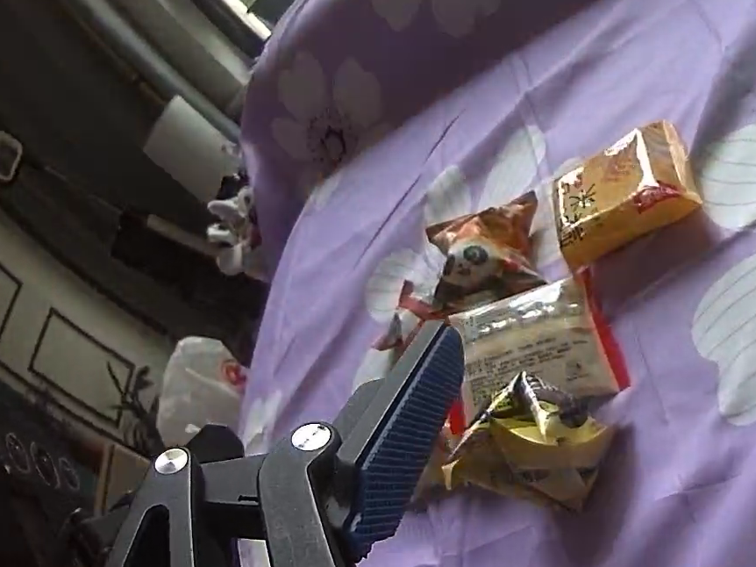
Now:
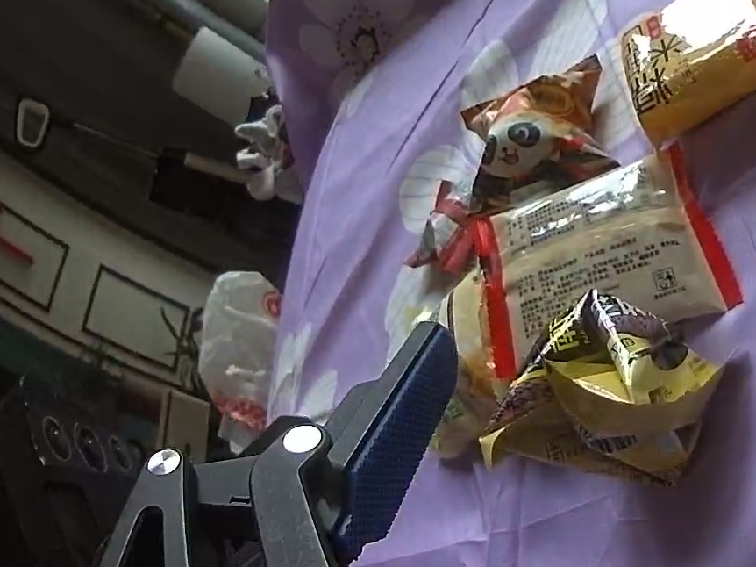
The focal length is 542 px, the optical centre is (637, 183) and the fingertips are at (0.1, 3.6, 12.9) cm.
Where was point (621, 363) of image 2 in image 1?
[539, 420]
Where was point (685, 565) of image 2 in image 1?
out of view
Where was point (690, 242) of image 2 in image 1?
[595, 341]
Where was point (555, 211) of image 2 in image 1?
[497, 315]
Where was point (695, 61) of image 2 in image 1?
[602, 210]
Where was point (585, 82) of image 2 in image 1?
[524, 214]
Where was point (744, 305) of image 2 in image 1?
[631, 388]
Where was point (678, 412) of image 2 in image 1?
[578, 454]
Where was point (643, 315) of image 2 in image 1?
[556, 390]
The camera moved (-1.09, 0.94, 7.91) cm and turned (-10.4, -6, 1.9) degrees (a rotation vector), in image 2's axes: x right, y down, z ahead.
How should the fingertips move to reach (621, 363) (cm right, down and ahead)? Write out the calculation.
Same point in image 1: (539, 420)
Lens distortion: too large to triangulate
Depth by eye ≈ 14.6 cm
Right of the camera ≈ -0.5 cm
Down from the camera ≈ 5.1 cm
Offset = (right, down, depth) - fingertips = (-0.5, 5.1, 14.6) - (0.1, 3.6, 12.9) = (-0.6, 1.5, 1.7) cm
Between the fingers? maybe
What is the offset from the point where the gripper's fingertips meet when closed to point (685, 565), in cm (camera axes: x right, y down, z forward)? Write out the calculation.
Same point in image 1: out of view, so can't triangulate
Depth by eye ≈ 14.3 cm
Right of the camera ≈ 1.6 cm
Down from the camera ≈ 12.4 cm
Offset = (right, down, depth) - fingertips = (1.6, 12.4, 14.3) - (0.1, 3.6, 12.9) = (1.5, 8.8, 1.4) cm
Between the fingers? no
